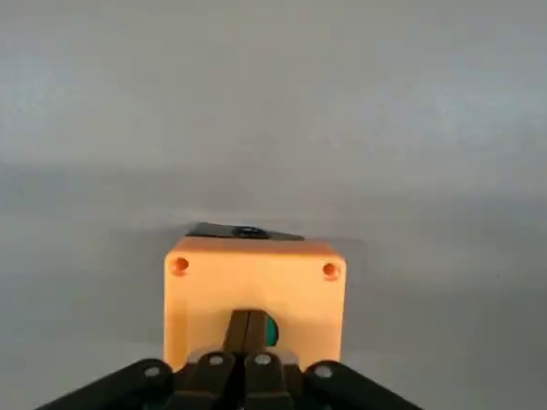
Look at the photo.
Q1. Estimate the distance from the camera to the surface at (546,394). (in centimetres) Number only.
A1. 25.0

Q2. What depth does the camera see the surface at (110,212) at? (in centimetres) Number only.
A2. 22.4

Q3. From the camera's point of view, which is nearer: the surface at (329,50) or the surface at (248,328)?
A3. surface at (248,328)

